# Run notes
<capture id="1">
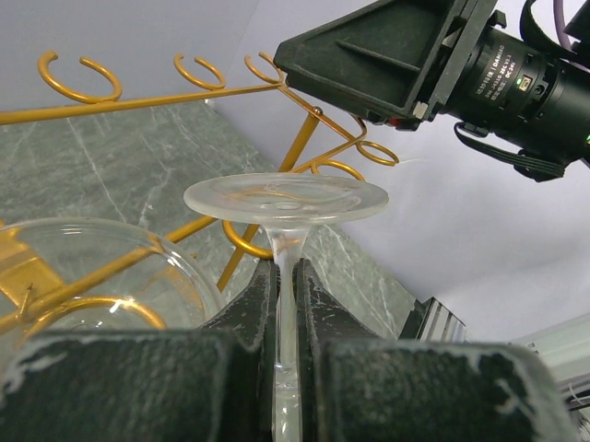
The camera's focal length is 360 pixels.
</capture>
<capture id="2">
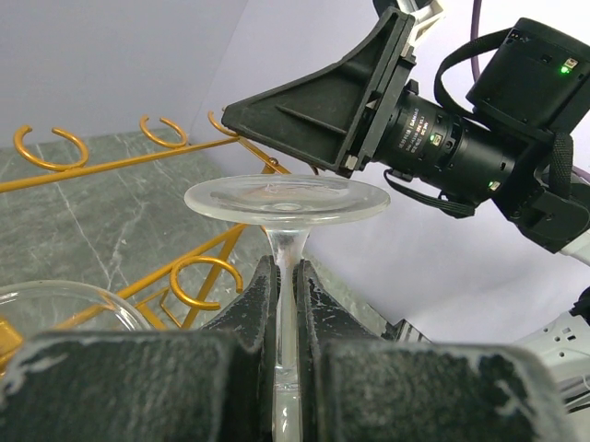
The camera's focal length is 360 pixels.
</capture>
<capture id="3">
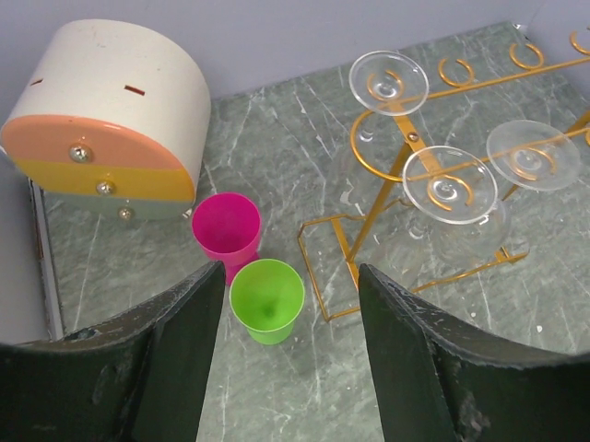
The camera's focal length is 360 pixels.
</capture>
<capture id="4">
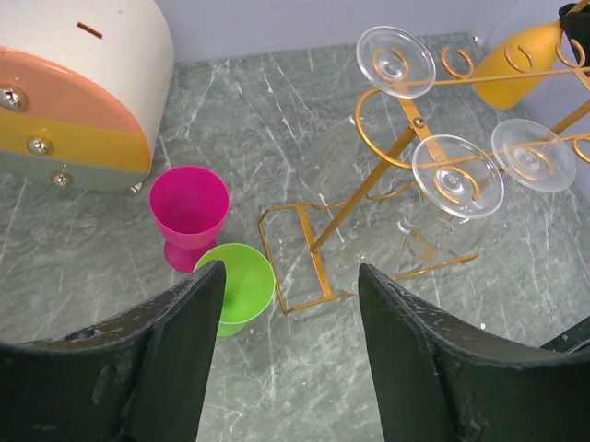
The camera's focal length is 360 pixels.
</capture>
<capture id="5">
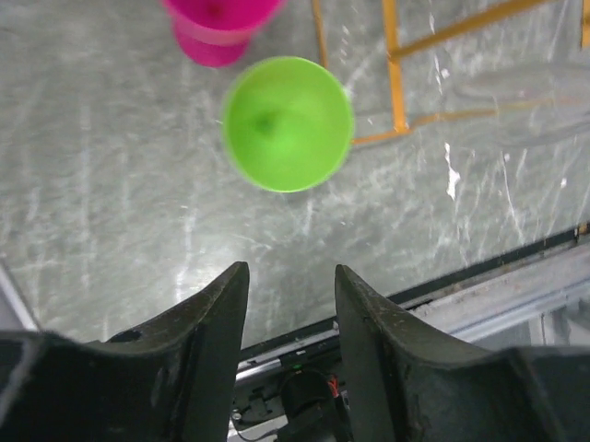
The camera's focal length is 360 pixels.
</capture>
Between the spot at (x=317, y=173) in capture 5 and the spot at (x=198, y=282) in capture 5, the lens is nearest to the spot at (x=317, y=173) in capture 5.
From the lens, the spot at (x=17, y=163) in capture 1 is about 49.9 cm away.
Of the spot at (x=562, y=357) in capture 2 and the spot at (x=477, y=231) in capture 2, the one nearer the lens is the spot at (x=562, y=357) in capture 2.
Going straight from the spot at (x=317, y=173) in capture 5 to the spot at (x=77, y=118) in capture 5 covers 25.0 cm.
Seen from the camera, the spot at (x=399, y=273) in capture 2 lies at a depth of 80.5 cm.
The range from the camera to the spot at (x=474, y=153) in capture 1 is 66.1 cm.
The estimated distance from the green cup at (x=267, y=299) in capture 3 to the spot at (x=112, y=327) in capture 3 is 42.0 cm.
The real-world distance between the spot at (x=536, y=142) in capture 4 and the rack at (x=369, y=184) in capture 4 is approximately 14.2 cm.
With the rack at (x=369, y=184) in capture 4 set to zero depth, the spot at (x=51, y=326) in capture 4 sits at 9.4 cm.
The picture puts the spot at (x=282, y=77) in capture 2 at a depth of 78.6 cm.
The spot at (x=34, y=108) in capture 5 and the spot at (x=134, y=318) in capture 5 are 23.5 cm apart.
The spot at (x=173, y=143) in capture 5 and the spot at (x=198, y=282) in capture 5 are 15.7 cm apart.
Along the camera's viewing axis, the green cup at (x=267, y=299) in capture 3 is 49.8 cm out.
